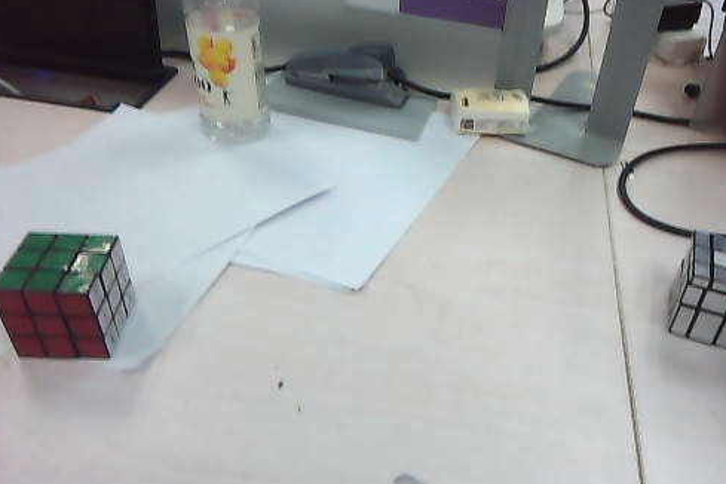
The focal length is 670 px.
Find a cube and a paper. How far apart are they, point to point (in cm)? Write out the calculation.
Cube: pixel (64, 294), depth ≈ 39.5 cm
Paper: pixel (334, 241), depth ≈ 54.9 cm
Difference in the image plane ≈ 13.6 cm
Depth difference = 54.9 - 39.5 = 15.4 cm
Total distance = sqrt(difference in the image plane^2 + depth difference^2) = sqrt(13.6^2 + 15.4^2) = 20.5 cm
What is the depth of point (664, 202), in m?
0.644
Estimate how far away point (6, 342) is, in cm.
43.8
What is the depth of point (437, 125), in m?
0.717
